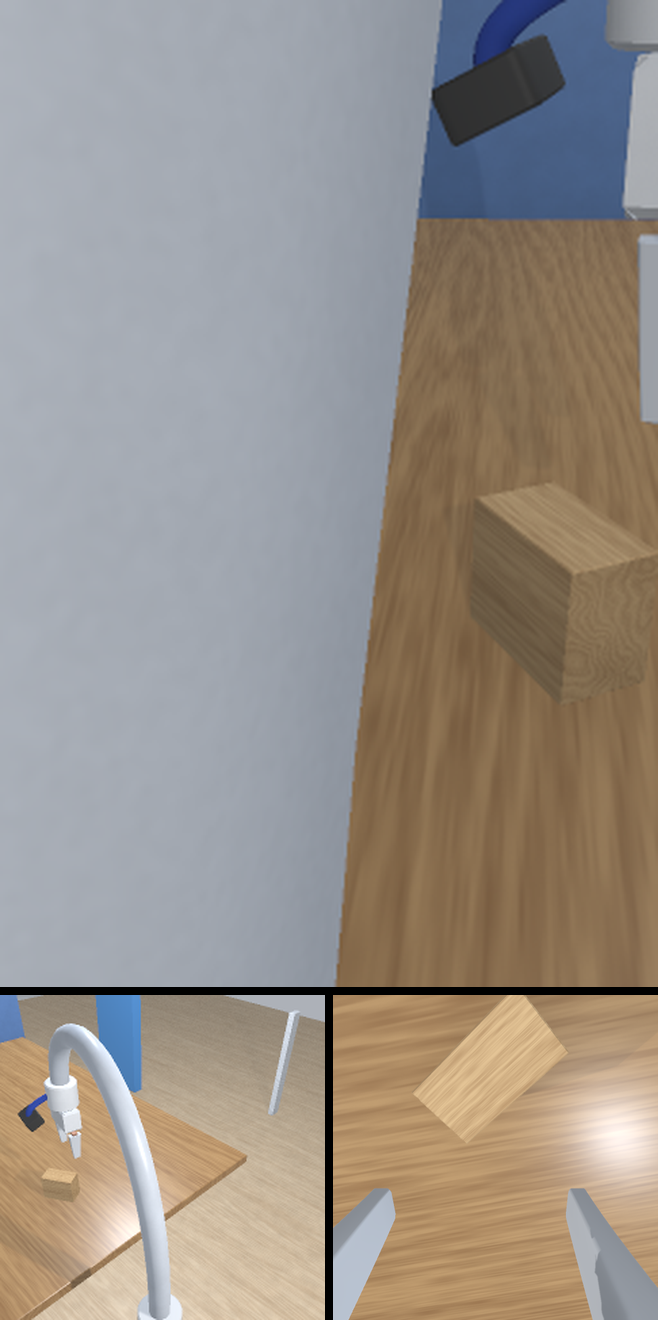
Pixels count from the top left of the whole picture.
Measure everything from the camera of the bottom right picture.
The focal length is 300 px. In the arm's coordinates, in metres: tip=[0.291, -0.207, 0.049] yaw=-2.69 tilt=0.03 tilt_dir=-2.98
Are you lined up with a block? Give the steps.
Block: at (491, 1067)
Spot straight below the gripper: (486, 1106)
Offset right in the image ≈ 0.005 m
Offset up in the image ≈ 0.044 m
Image right, in the arm's axes = (cos(yaw), sin(yaw)) = (cos(-2.69), sin(-2.69)) = (-0.900, -0.436)
Image up, in the arm's axes = (-sin(yaw), cos(yaw)) = (0.436, -0.900)
Move = offset right · image right + offset up · image up = 0.005 · (-0.900, -0.436) + 0.044 · (0.436, -0.900) = (0.015, -0.042) m
New position = tip + move = (0.291, -0.207) + (0.015, -0.042) = (0.306, -0.249) m
Length of the move = √(0.015² + (-0.042)²) = 0.045 m
Lined up (within 0.02 m)? 0.045 ≥ 0.02, so no
